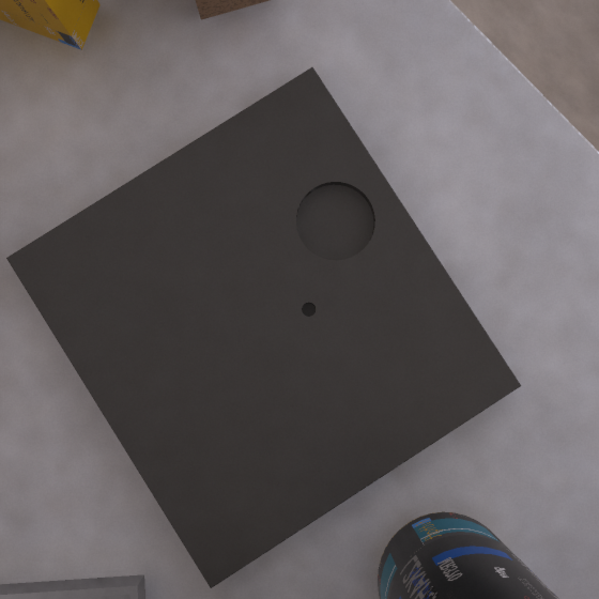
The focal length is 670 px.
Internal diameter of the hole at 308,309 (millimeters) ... 7
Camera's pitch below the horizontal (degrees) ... 87
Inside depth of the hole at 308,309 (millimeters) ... 7
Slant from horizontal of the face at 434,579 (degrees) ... 90
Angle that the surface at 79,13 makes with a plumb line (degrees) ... 0
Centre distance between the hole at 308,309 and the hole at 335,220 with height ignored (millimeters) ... 45
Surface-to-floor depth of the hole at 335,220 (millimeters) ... 6
